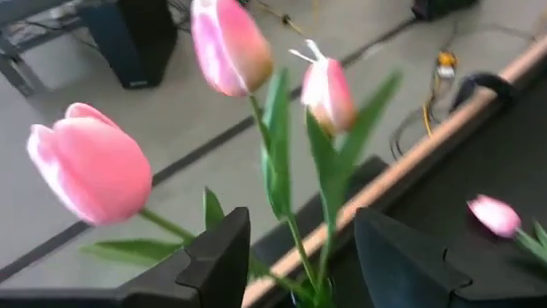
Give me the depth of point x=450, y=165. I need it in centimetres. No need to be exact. Approx. 47 centimetres
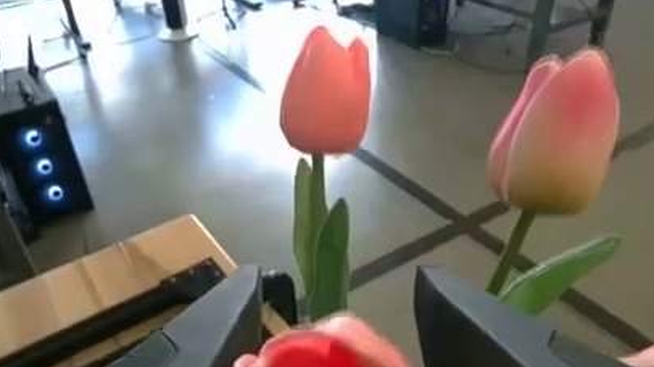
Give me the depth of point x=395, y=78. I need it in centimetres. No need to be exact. Approx. 290 centimetres
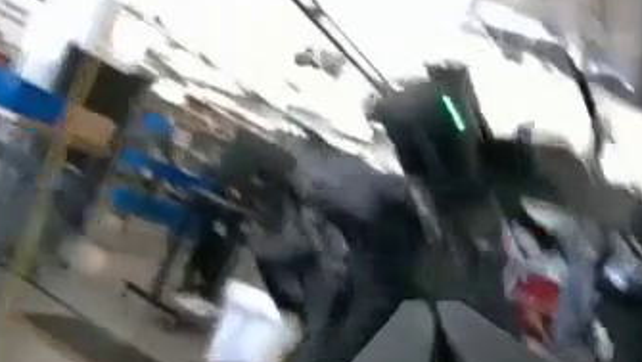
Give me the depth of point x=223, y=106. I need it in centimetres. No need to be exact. Approx. 459 centimetres
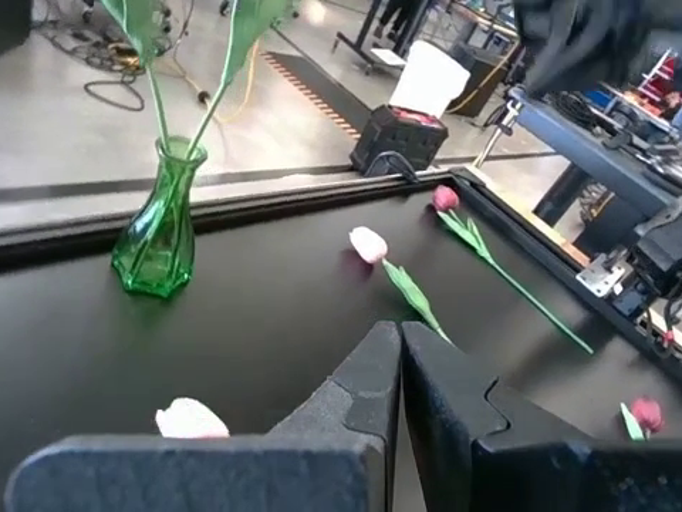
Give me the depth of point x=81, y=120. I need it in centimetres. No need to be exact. Approx. 207 centimetres
